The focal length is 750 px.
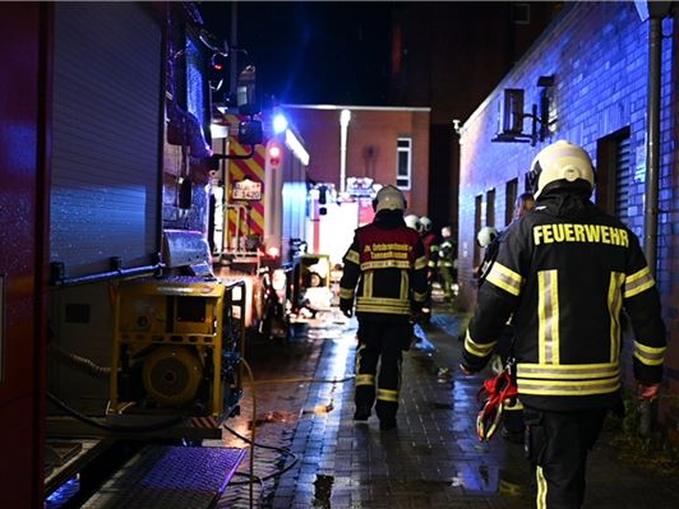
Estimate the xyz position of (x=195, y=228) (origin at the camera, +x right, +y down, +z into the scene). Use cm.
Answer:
(-108, -19, 569)

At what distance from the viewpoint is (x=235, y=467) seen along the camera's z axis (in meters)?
4.18

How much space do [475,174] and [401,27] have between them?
59.8 ft

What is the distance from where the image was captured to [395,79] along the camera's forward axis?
35058 millimetres

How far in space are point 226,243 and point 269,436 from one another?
3.38 metres

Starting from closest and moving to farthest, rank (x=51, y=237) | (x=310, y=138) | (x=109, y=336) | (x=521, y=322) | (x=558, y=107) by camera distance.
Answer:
(x=51, y=237)
(x=521, y=322)
(x=109, y=336)
(x=558, y=107)
(x=310, y=138)

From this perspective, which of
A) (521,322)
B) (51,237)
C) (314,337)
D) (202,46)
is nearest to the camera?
(51,237)

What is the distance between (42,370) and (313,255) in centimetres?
1165

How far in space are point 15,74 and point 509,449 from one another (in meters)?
4.55

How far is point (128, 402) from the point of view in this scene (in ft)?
13.3

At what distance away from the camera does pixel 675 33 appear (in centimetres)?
548

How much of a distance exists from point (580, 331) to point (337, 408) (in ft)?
13.0

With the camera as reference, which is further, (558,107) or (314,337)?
(314,337)

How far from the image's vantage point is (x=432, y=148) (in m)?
31.7

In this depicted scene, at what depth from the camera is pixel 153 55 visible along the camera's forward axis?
4.18m

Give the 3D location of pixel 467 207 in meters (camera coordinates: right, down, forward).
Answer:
(2.93, -1.08, 17.18)

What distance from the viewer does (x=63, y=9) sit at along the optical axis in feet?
9.72

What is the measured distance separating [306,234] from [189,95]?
10.2 meters

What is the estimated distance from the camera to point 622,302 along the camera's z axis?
3.44 m

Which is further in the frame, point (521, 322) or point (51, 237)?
point (521, 322)

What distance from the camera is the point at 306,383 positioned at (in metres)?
8.19

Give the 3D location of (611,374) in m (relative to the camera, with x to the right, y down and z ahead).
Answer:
(1.22, 0.54, 3.36)

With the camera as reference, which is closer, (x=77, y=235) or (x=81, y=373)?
(x=77, y=235)
